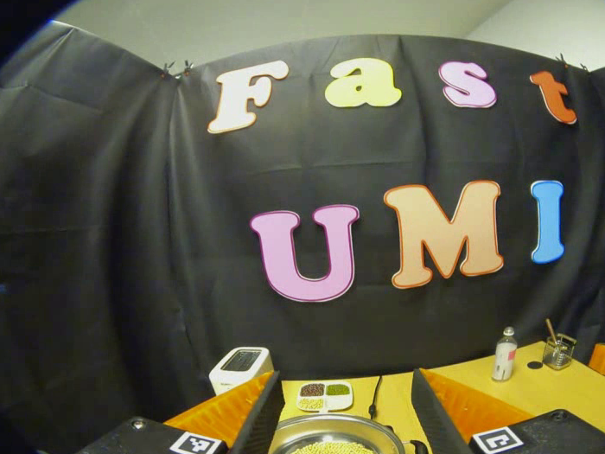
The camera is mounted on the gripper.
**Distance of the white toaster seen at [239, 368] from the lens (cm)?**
59.4

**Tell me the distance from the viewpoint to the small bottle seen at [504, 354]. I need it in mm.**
506

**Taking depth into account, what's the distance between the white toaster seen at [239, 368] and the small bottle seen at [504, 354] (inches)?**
27.3

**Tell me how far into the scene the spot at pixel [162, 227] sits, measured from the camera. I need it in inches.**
32.4

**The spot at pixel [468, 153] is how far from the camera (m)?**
0.662

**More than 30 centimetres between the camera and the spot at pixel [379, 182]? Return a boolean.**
True

